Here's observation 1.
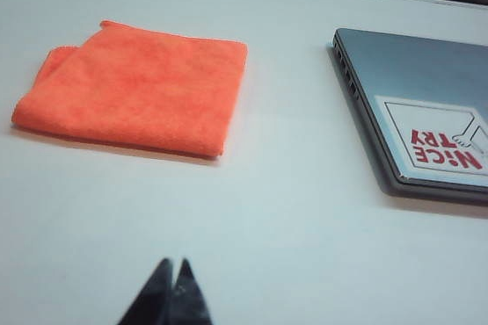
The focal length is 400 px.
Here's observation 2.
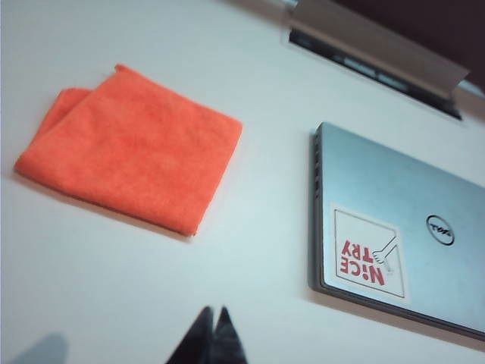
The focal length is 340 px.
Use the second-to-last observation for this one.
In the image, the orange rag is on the left.
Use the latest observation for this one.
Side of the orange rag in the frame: left.
